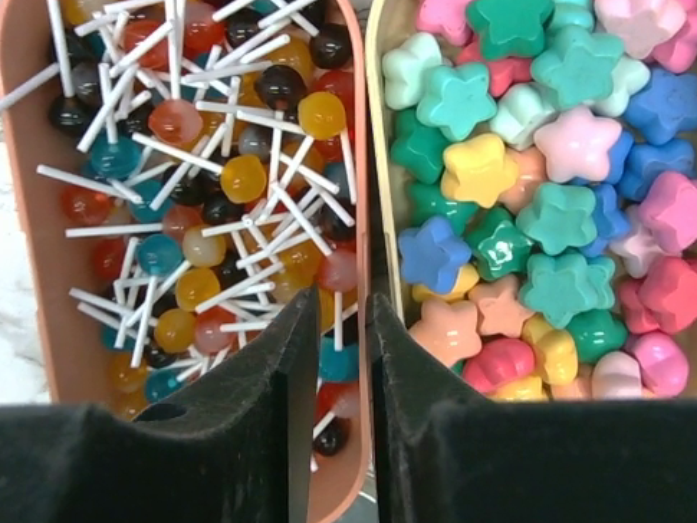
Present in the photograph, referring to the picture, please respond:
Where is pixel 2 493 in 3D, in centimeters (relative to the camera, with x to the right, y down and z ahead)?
(-2.0, 1.3, 3.3)

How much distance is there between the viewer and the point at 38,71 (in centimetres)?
16.1

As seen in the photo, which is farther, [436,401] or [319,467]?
[319,467]

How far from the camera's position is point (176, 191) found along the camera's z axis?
6.95 inches

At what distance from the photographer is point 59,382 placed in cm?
18.2

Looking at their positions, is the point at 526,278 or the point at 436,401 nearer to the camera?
the point at 436,401

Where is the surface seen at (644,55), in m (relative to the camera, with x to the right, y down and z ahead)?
(0.082, -0.057, 0.151)

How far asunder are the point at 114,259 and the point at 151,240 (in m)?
0.017

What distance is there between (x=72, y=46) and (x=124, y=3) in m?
0.020

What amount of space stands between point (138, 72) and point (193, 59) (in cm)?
1.6

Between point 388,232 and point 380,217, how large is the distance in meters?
0.033

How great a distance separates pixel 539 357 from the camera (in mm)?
182

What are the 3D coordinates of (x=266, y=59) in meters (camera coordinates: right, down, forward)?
(-0.024, -0.059, 0.163)

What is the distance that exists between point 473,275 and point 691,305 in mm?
65

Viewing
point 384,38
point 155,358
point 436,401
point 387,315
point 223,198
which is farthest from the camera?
point 155,358

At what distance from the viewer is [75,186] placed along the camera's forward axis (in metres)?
0.175

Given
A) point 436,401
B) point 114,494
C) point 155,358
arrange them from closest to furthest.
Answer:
point 114,494 → point 436,401 → point 155,358

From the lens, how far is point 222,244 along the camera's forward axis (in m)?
0.179

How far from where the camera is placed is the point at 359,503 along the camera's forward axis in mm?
233

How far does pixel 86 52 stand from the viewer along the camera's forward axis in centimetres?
16.1

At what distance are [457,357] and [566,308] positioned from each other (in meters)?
0.037

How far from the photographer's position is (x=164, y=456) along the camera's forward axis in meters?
0.049

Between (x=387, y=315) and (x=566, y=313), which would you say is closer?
(x=387, y=315)
